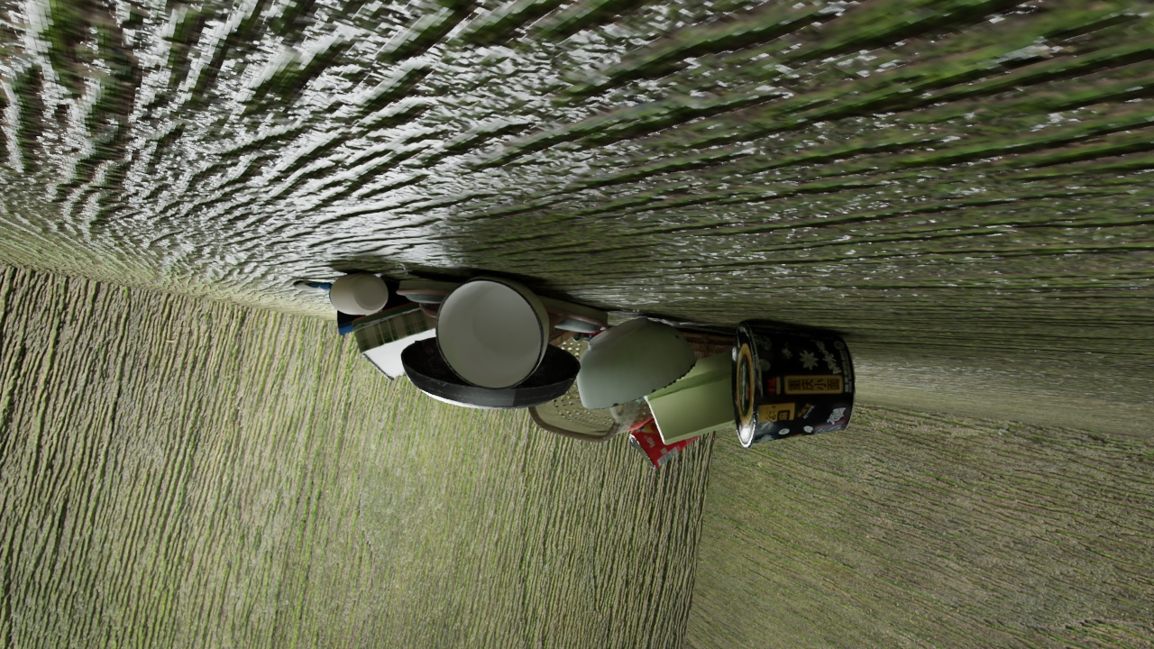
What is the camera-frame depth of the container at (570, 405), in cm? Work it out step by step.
Edges: (558, 344), (637, 427)
Actual size parallel to the image plane ≈ 18.8 cm
Size in the image = √((637 - 558)² + (427 - 344)²) = 115 px
Focal length ≈ 830 px
Distance = focal length × actual size / size in the image = 830 × 18.8 / 115 = 135.7 cm
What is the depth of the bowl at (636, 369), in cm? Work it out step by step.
Edges: (576, 385), (683, 336)
Actual size parallel to the image plane ≈ 14.6 cm
Size in the image = √((683 - 576)² + (385 - 336)²) = 118 px
Distance = focal length × actual size / size in the image = 830 × 14.6 / 118 = 102.7 cm
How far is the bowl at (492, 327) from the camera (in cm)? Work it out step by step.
Edges: (435, 333), (549, 333)
Actual size parallel to the image plane ≈ 11.6 cm
Size in the image = 549 - 435 = 114 px
Distance = focal length × actual size / size in the image = 830 × 11.6 / 114 = 84.5 cm
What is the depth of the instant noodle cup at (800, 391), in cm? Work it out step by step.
Edges: (748, 320), (748, 447)
Actual size parallel to the image plane ≈ 14.0 cm
Size in the image = 447 - 320 = 127 px
Distance = focal length × actual size / size in the image = 830 × 14.0 / 127 = 91.5 cm
